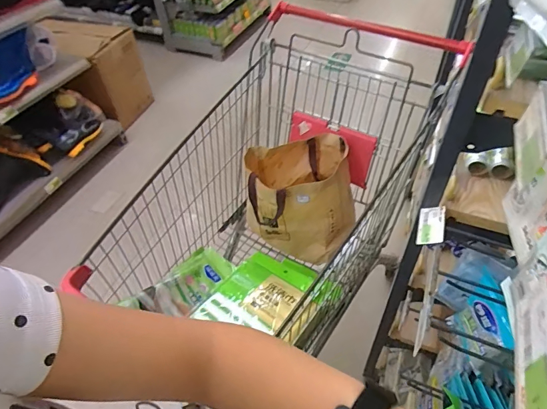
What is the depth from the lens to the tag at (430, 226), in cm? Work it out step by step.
Opposite edges: (431, 207), (431, 245)
Physical size across the view ≈ 6.4 cm
Apparent size = 245 − 207 = 38 px
Focal length ≈ 380 px
Depth = focal length × physical size ÷ apparent size = 380 × 6.4 ÷ 38 = 64.0 cm
